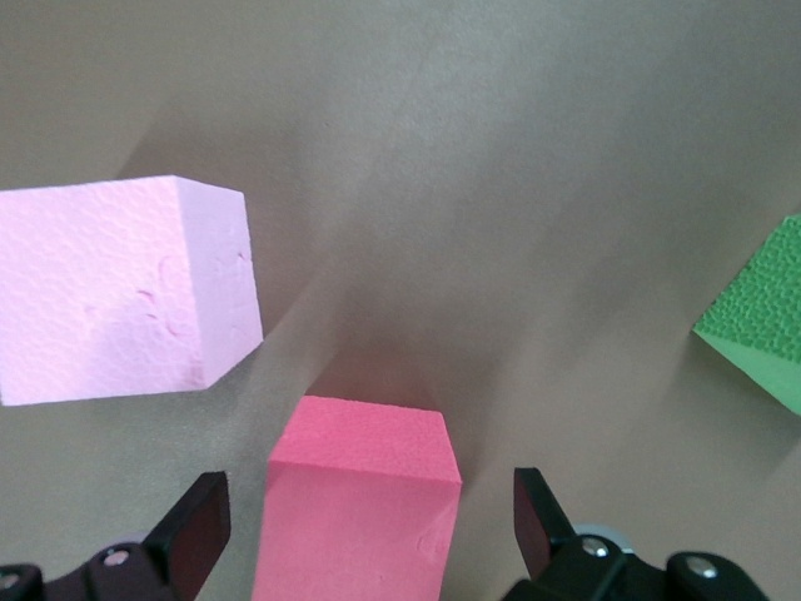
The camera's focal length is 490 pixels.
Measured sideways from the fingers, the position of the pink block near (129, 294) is 6.5 centimeters to the left.
